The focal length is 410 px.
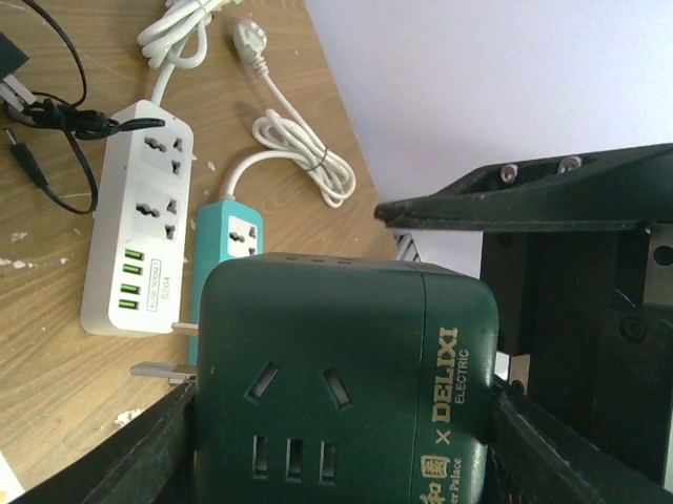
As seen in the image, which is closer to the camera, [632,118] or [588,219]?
[588,219]

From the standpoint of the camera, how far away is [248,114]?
1.409 ft

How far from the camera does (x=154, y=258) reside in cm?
26.7

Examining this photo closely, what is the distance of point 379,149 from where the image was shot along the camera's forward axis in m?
0.704

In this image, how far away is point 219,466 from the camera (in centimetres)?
7.7

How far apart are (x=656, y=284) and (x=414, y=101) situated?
0.593m

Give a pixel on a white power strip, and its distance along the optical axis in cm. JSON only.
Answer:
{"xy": [142, 221], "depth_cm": 26.5}

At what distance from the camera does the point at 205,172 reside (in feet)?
1.185

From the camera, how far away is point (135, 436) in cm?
6.6

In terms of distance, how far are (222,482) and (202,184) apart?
0.311 metres

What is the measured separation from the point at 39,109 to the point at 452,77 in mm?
546

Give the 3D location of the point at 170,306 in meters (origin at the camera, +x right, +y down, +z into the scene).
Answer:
(-0.108, 0.033, 0.271)

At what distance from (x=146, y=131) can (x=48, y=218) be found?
0.084 metres

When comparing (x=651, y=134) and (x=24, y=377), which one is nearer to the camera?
(x=24, y=377)

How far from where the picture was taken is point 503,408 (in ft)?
0.239

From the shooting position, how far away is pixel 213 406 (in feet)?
0.253

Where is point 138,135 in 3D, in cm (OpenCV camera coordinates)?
(-13.1, -8.0, 27.3)

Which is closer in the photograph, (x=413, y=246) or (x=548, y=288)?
(x=548, y=288)
